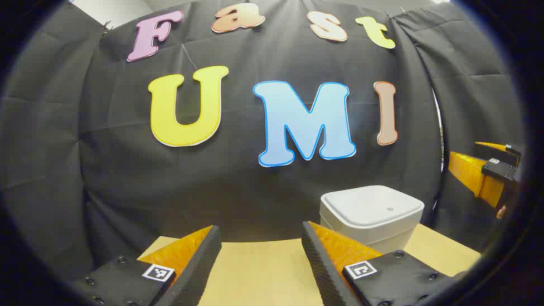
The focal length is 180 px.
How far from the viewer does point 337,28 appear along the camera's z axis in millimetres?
605

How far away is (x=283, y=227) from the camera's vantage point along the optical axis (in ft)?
2.153

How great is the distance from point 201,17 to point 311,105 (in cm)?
77.4

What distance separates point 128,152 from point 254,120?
56.1cm

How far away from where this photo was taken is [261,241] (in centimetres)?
65.4

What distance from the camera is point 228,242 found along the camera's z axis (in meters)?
0.641

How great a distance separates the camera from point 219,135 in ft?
2.040

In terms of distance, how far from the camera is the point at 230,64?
2.041 ft

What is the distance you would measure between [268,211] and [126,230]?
724 mm

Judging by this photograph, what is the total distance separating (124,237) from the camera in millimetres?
575

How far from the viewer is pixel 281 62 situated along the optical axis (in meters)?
0.632

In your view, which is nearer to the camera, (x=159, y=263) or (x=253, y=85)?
(x=159, y=263)

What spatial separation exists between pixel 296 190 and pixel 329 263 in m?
0.577

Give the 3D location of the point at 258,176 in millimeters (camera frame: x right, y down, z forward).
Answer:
(-46, 96, 634)

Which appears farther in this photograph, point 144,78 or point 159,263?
point 144,78

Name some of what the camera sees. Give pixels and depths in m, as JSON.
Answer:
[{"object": "table", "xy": [259, 277], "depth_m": 0.448}]

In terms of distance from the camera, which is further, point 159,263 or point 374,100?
point 374,100

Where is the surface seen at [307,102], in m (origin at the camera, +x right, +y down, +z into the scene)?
(0.137, -0.212, 0.637)
